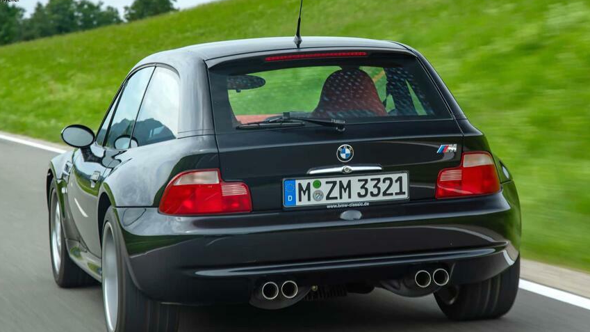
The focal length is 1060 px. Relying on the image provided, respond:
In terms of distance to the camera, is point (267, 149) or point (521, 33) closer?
point (267, 149)

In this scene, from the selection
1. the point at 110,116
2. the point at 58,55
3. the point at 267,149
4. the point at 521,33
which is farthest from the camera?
the point at 58,55

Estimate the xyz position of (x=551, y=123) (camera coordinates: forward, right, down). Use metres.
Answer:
(12.73, 3.07, -0.51)

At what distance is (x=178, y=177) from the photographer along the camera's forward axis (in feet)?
16.1

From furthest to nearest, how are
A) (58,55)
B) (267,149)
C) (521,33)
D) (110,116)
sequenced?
(58,55), (521,33), (110,116), (267,149)

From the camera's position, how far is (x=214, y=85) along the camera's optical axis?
5.21 metres

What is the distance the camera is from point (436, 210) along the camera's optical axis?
16.5 ft

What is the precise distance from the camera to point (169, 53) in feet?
19.3

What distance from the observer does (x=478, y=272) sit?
5.17 metres

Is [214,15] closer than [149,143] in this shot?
No

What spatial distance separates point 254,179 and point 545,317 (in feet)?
6.48

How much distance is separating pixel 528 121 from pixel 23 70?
1279 inches

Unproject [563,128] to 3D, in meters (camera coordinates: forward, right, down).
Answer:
(12.37, 3.12, -0.44)

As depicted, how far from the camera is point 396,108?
5.44 meters

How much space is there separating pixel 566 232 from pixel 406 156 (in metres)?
3.67

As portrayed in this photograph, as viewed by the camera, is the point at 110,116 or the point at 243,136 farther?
the point at 110,116

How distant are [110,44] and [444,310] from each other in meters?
41.9

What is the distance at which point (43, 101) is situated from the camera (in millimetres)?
31878

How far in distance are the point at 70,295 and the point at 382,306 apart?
84.9 inches

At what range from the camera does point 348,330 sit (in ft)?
18.2

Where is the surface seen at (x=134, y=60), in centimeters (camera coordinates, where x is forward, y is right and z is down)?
(3972, -600, -395)

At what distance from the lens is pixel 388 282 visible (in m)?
5.08

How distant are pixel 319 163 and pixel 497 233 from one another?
969mm
